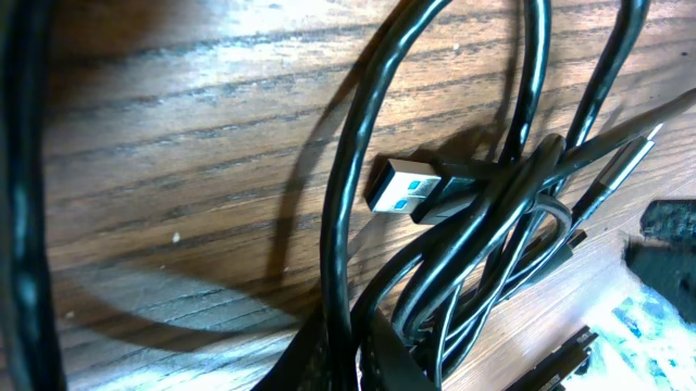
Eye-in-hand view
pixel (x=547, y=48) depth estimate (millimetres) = 77
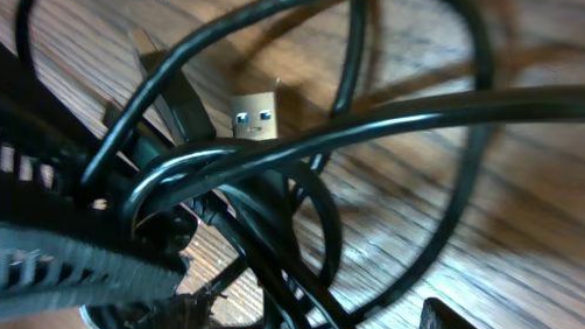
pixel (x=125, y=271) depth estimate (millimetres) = 93
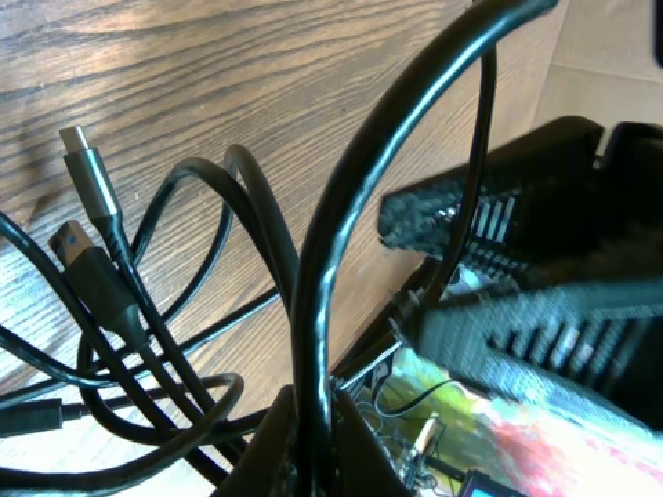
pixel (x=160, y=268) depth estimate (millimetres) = 211
